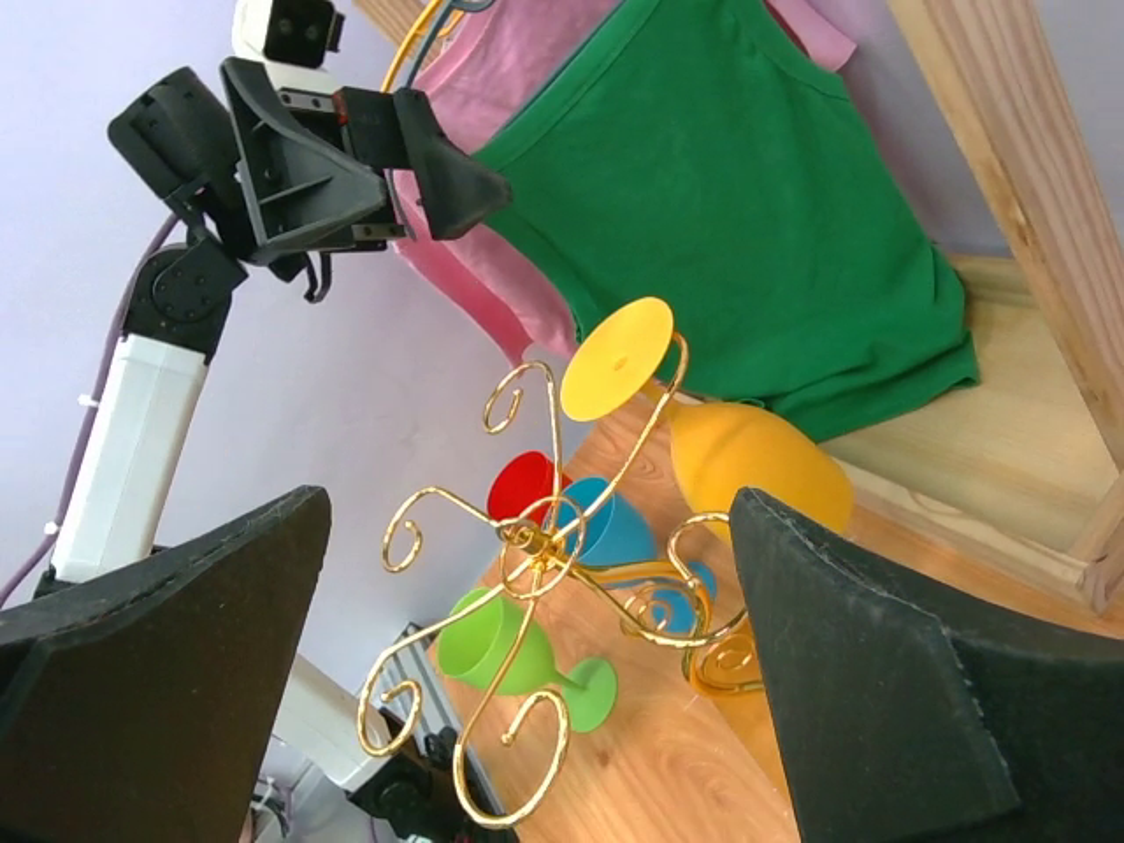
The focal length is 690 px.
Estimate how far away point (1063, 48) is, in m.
0.463
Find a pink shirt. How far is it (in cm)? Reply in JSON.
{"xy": [510, 48], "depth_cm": 58.4}
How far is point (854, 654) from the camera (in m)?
0.091
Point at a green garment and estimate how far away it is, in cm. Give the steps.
Location: (692, 167)
Edge pixels: (580, 50), (884, 419)
Span in pixels = sqrt((884 - 580)^2 + (419 - 50)^2) = 478 px
True span: about 41.3 cm
Depth = focal length * true span / span in pixels = 690 * 41.3 / 478 = 59.6 cm
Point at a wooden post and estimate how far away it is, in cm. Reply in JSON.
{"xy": [980, 51], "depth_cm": 27.1}
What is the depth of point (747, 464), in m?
0.368
